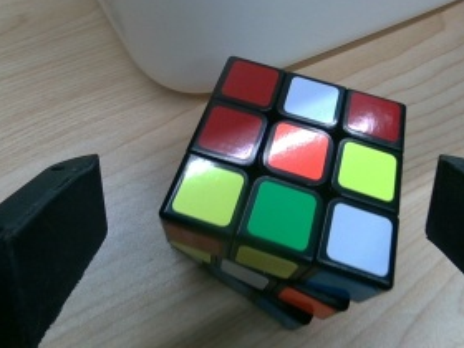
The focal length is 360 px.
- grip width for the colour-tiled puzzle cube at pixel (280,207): 0.055m
